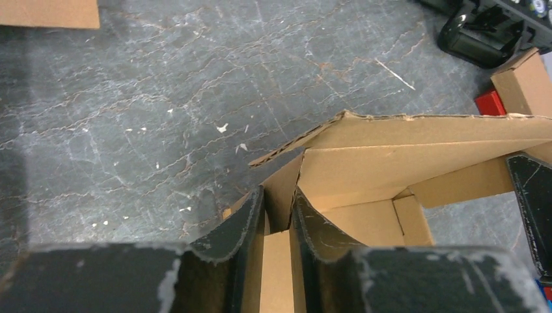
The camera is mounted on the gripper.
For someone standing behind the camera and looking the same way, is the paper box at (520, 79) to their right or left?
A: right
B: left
A

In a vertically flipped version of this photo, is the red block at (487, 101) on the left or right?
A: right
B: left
A

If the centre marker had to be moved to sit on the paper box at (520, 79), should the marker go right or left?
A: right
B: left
A

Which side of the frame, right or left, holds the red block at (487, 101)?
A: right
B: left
A

